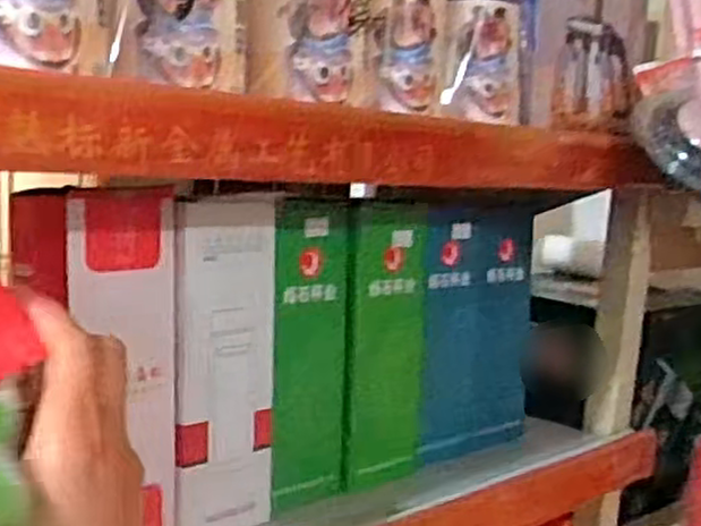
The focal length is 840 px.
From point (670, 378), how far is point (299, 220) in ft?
1.88

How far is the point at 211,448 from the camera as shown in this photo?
0.52 metres

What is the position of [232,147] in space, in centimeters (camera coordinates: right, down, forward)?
(-5.5, -5.3, 39.0)

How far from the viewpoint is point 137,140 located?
0.35 m

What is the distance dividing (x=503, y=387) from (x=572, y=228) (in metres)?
0.59

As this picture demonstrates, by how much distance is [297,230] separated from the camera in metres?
0.56

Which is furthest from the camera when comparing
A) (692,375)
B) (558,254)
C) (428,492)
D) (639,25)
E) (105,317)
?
(558,254)

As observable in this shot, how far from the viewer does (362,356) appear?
2.033 ft

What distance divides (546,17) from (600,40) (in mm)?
82

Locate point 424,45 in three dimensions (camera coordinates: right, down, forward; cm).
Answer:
(4.4, -13.0, 51.2)

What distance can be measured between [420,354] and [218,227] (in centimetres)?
23.0

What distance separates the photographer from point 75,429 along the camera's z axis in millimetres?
309

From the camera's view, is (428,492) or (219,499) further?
(428,492)

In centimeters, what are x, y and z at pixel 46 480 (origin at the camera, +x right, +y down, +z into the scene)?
(-11.0, 7.9, 29.7)

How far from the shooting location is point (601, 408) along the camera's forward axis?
81.1cm

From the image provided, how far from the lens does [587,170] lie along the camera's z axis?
0.72 meters

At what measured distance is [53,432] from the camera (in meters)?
0.31

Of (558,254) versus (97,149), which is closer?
(97,149)

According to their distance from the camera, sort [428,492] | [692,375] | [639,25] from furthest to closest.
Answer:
[692,375]
[639,25]
[428,492]

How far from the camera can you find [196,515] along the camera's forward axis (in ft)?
1.68

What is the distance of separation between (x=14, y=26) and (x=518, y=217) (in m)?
0.49

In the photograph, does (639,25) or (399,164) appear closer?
(399,164)

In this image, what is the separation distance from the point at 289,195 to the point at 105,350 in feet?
0.72
